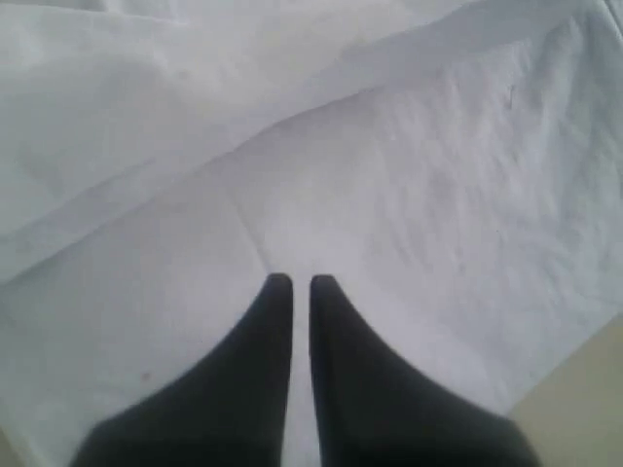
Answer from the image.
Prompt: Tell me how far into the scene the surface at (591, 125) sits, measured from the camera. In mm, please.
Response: roughly 285mm

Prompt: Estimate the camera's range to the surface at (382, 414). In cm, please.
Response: roughly 6.9cm

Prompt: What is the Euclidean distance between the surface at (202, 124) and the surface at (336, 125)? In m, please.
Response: roughly 0.061m

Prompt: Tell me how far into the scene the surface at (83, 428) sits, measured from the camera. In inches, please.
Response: roughly 7.1in

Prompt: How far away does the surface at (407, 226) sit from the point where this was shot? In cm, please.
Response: roughly 23.5cm

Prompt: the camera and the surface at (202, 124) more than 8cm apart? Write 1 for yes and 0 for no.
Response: 1

